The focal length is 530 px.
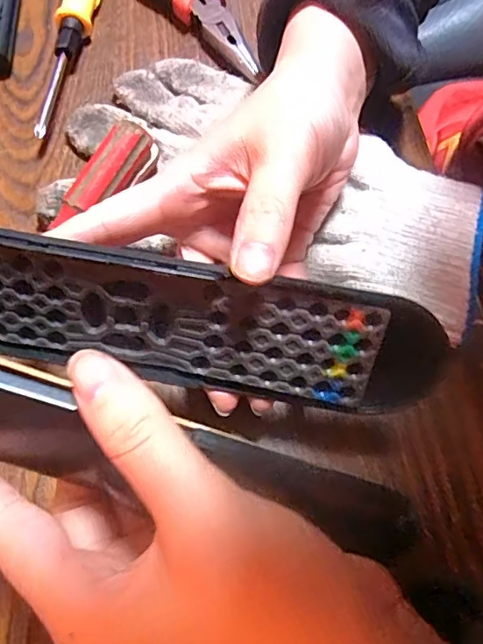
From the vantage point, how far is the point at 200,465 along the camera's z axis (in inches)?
5.15

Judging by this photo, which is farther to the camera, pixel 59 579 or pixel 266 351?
pixel 266 351

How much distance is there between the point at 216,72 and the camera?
0.273 meters

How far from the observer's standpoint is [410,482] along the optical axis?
0.709ft

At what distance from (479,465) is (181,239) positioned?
0.480 feet

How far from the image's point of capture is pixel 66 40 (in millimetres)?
270

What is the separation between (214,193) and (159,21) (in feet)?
0.552

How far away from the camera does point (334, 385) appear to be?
19.2cm

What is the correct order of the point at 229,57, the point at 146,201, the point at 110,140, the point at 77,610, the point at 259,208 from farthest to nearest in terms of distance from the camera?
the point at 229,57 → the point at 110,140 → the point at 146,201 → the point at 259,208 → the point at 77,610

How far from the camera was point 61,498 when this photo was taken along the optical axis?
0.179 m

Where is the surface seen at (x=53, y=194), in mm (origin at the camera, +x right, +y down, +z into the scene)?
(-90, -61, 240)

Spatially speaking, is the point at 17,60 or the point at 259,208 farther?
the point at 17,60

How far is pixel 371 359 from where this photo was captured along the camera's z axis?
0.185m

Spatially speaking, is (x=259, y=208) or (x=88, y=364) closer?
(x=88, y=364)

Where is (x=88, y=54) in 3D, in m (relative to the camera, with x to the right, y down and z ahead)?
(-0.089, -0.156, 0.286)

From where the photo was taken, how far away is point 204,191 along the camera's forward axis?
19.7cm

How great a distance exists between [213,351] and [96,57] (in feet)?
0.670

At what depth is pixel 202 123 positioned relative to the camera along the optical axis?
25.1 centimetres

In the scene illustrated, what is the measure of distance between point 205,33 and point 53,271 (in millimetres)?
190

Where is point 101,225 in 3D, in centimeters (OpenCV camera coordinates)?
(-5.1, -3.5, 18.5)

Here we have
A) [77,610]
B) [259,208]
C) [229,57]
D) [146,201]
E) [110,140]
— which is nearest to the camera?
[77,610]

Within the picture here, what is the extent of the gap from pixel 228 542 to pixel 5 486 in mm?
76

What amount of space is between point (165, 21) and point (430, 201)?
0.188 m
